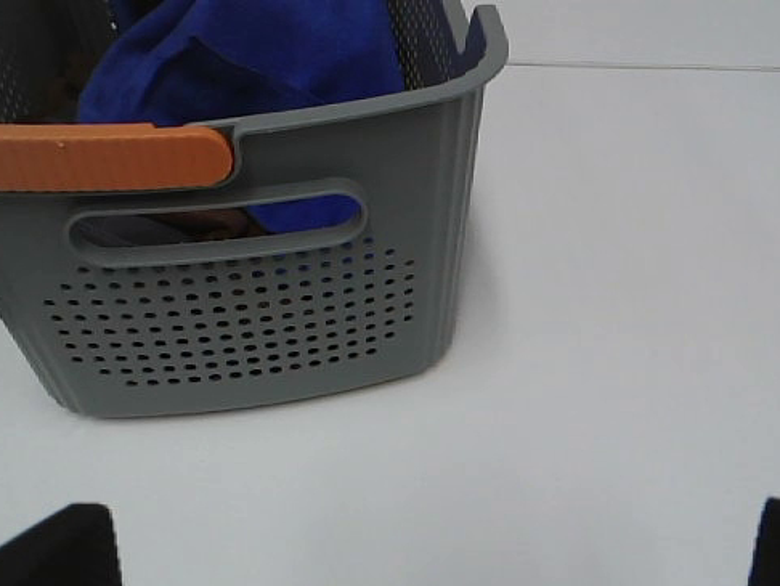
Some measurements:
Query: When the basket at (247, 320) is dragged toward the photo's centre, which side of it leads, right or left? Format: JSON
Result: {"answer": "right"}
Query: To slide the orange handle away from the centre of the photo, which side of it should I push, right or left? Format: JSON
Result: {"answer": "right"}
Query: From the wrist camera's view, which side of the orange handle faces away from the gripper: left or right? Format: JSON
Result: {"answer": "left"}
